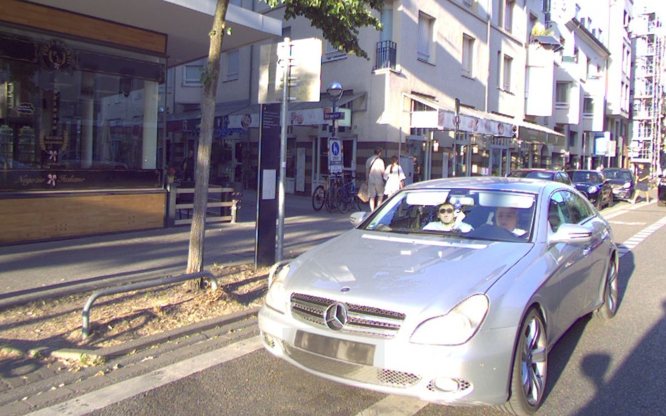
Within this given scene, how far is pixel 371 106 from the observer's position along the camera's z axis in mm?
18059

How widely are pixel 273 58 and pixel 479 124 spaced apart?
14.6 meters

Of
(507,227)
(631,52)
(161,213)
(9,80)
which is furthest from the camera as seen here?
(631,52)

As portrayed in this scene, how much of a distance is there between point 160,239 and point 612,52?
4721 cm

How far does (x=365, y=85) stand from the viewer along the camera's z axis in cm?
1824

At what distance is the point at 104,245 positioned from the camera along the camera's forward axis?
834 centimetres

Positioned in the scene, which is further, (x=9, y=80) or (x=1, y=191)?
(x=9, y=80)

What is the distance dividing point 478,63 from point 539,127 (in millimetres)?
4849

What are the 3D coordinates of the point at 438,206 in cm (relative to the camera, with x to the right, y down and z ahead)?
(107, -3, 588)

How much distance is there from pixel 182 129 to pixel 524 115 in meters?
17.7

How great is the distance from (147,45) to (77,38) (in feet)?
4.84

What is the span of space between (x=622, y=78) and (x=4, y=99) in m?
46.8

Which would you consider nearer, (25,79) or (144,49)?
(144,49)

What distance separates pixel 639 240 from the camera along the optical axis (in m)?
12.0

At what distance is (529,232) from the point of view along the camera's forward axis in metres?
4.72

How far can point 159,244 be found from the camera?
28.4ft

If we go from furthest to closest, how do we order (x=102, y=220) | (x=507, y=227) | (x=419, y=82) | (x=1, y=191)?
1. (x=419, y=82)
2. (x=102, y=220)
3. (x=1, y=191)
4. (x=507, y=227)

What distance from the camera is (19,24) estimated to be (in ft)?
24.8

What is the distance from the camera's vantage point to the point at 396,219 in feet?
18.3

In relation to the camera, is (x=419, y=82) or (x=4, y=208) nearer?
(x=4, y=208)

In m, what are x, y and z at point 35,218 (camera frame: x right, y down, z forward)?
(-4.66, 0.17, 8.08)

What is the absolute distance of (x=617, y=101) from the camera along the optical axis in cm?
4806

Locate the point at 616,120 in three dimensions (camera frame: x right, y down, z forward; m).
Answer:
(24.96, -7.70, 52.30)
